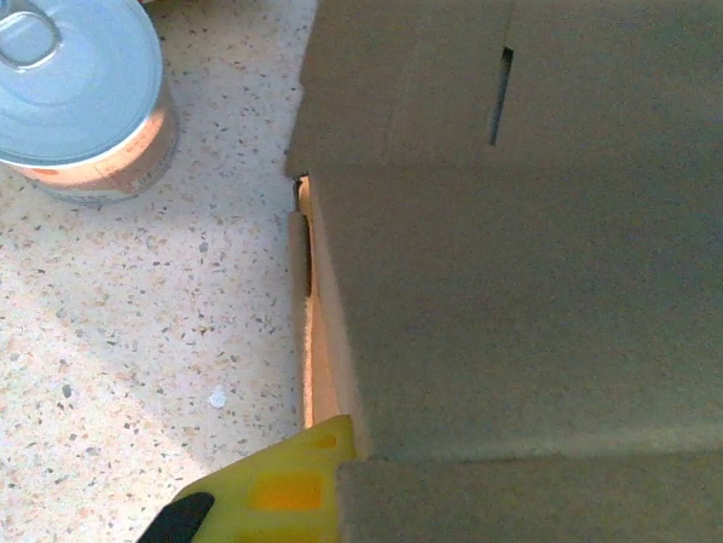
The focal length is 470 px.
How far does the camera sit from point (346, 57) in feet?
0.809

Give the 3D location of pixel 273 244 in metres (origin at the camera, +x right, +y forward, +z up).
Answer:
(-0.043, 0.231, 0.013)

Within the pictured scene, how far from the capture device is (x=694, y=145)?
0.290 meters

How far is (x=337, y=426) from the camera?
0.086 m

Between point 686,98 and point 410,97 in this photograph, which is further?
point 686,98

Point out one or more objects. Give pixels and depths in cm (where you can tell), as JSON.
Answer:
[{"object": "cardboard", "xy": [526, 299]}, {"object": "tin can", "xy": [67, 93], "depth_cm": 15.7}]

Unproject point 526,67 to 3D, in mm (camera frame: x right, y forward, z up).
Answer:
(95, 272, 118)

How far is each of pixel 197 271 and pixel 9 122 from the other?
0.303ft

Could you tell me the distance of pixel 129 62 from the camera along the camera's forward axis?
0.162 metres

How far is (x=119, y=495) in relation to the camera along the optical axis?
20.3cm

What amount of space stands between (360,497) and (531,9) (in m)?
0.301

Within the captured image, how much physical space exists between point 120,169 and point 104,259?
5.2 centimetres

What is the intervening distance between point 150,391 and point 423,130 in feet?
0.618

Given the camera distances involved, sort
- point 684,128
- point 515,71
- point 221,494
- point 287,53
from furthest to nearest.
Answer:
point 684,128
point 515,71
point 287,53
point 221,494

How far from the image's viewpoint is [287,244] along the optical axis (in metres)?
0.232

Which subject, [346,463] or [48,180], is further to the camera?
[48,180]

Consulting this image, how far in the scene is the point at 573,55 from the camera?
28.0 cm

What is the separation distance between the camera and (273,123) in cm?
23.6
